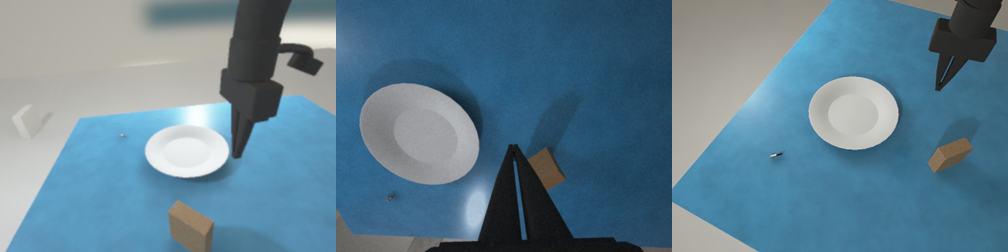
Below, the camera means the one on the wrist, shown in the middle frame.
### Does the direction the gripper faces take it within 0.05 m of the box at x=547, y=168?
no

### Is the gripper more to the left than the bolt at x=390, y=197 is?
no

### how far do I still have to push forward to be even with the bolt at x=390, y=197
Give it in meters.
Around 0.119 m to go.

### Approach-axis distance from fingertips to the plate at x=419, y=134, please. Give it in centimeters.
Roughly 12.1 cm.

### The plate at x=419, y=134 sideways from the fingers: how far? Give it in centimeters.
Close to 19.7 cm to the left.

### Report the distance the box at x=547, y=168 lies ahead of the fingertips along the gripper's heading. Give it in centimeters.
Around 6.5 cm forward.

